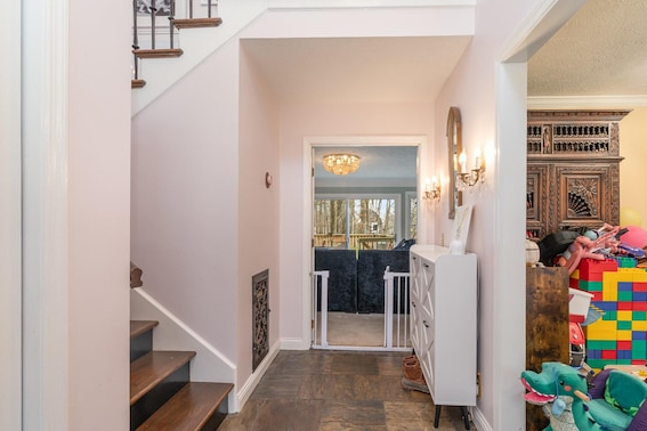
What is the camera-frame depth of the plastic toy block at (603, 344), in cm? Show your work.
Edges: (586, 345), (616, 345)
Real span parallel to the image plane: about 20.1 cm
Span in pixels = 616 - 586 = 30 px
Focal length: about 350 px
Distance = focal length * real span / span in pixels = 350 * 20.1 / 30 = 234.5 cm
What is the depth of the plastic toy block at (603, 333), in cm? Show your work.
Edges: (585, 331), (618, 331)
Real span parallel to the image plane: about 22.4 cm
Span in pixels = 618 - 585 = 33 px
Distance = focal length * real span / span in pixels = 350 * 22.4 / 33 = 237.6 cm
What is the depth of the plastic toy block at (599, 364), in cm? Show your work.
Edges: (586, 362), (611, 363)
Real span parallel to the image plane: about 17.2 cm
Span in pixels = sqrt((611 - 586)^2 + (363 - 362)^2) = 25 px
Distance = focal length * real span / span in pixels = 350 * 17.2 / 25 = 240.8 cm
